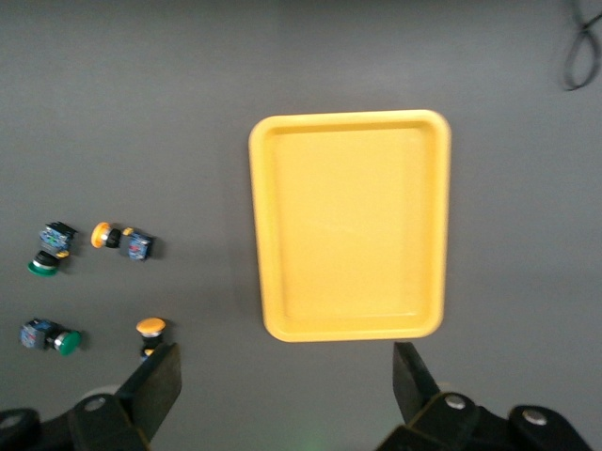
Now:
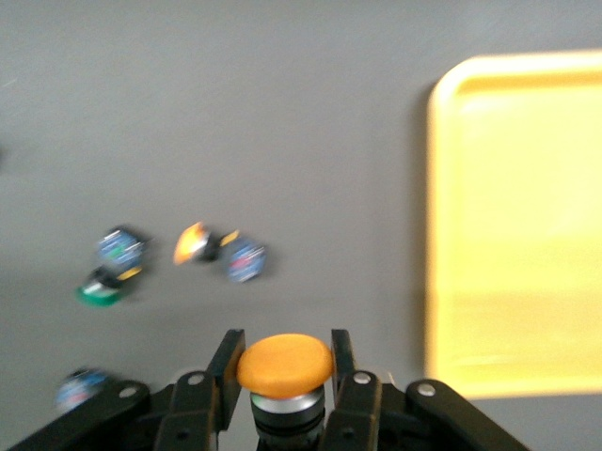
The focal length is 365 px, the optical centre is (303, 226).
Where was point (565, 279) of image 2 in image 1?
[363, 264]
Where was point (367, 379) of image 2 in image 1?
on the gripper
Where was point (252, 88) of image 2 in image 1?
[137, 131]
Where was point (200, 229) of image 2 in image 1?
[106, 226]
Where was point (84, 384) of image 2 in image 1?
[37, 329]
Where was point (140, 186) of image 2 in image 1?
[67, 196]
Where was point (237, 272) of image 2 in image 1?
[130, 255]
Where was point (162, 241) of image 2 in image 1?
[83, 233]
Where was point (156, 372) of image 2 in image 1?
[86, 323]
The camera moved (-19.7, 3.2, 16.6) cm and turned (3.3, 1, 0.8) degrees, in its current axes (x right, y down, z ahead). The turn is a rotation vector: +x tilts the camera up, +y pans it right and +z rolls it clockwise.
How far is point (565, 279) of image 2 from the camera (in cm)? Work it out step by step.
Same point in image 1: (363, 264)
Lens distortion: small
With the camera's turn undone = (363, 264) rotated by (-3.3, -1, -0.8) degrees = (358, 284)
Parallax in x = 358 − 565 = -207 px
Pixels from centre = 358 − 303 = 55 px
Depth = (focal length × move right − pixels from centre × move ahead) ÷ parallax = (365 × (-19.7) − 55 × 16.6) ÷ (-207) = (-7190.5 − 913) ÷ (-207) = -8103.5 ÷ (-207) = 39.1 cm
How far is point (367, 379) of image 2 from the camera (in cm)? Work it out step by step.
Same point in image 1: it moves with the camera, so can't triangulate
Estimated depth ≈ 11.6 cm
